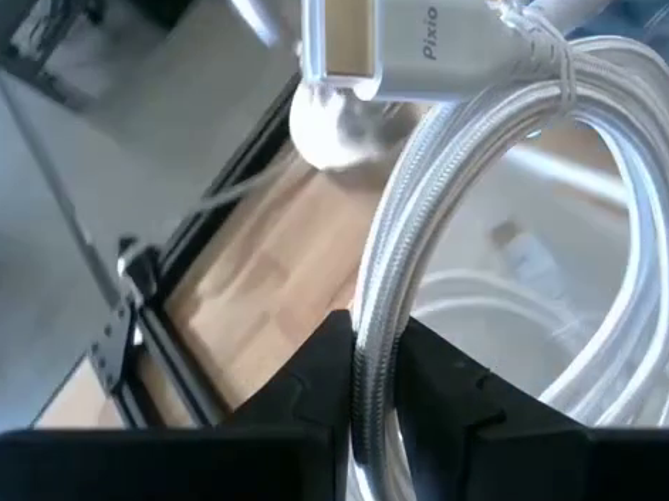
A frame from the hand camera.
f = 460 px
Input: Depth-wise, how much farther is the spot at pixel [46, 125] than the spot at pixel [345, 146], in millimetres? Just the number.
Output: 2476
Input: Which has more distance from the camera: the white coil at [371, 355] or the spot at pixel [186, 118]?
Output: spot at pixel [186, 118]
Input: What's the distance to the spot at pixel [331, 358] from the camera position, in millimetres? Just the number.
Output: 81
Input: As seen in the photo, which lies farther from the camera: the white plug at [361, 43] or the spot at pixel [502, 358]?
Output: spot at pixel [502, 358]
